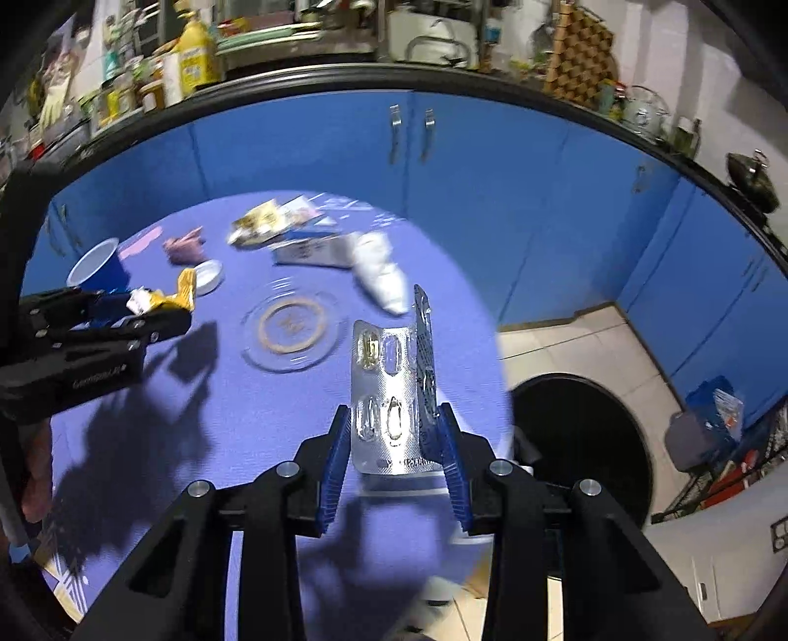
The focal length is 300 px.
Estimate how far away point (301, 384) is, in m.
0.196
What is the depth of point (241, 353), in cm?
20.8
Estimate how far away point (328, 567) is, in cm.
12.2
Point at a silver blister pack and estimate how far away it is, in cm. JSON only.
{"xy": [392, 370], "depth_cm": 13.8}
